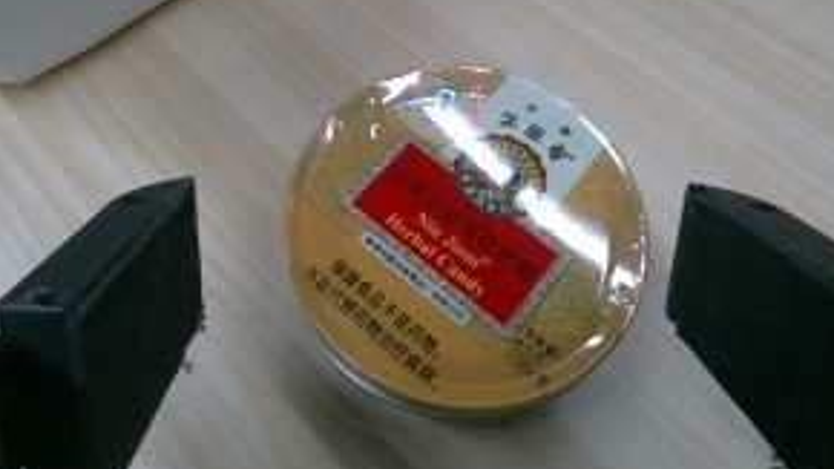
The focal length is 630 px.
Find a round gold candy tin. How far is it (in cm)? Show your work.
Pixel: (470, 240)
Edge pixels: (289, 241), (645, 241)
Apparent span = 645 - 289 = 356 px
Actual span ≈ 6.5 cm
Depth = focal length × actual span / apparent span = 630 × 6.5 / 356 = 11.5 cm
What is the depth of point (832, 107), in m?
0.16
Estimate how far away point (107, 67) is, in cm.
16.0
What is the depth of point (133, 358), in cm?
7.4
